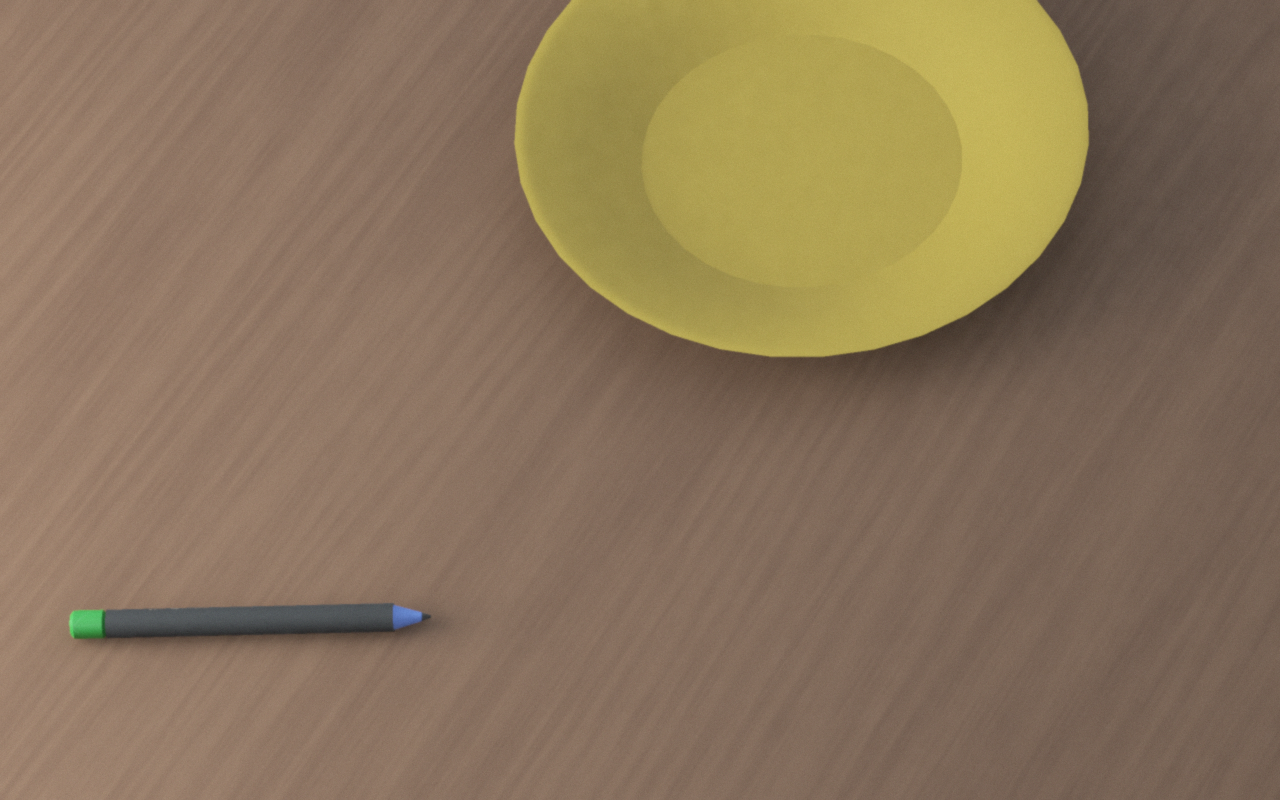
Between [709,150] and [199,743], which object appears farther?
[709,150]

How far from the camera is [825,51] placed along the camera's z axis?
1.414m

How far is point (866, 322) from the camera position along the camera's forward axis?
134.0 centimetres

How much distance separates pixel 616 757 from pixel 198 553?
13.9cm

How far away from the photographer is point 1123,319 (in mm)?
1356

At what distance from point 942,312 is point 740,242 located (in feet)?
0.236

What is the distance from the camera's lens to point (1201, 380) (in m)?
1.342

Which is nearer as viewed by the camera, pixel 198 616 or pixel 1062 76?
pixel 198 616

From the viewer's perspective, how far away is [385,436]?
4.406ft

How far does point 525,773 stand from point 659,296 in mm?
156

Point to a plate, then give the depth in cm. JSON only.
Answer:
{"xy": [801, 161], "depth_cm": 138.9}

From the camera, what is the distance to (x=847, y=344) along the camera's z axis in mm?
1329

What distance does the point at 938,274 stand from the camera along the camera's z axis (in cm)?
135.4

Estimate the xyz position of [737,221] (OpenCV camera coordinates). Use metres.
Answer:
(0.029, -0.053, 1.377)

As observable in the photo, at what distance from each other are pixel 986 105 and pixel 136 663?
309 mm

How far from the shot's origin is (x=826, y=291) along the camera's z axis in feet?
4.459

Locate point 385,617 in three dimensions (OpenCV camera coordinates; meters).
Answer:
(-0.071, 0.061, 1.298)
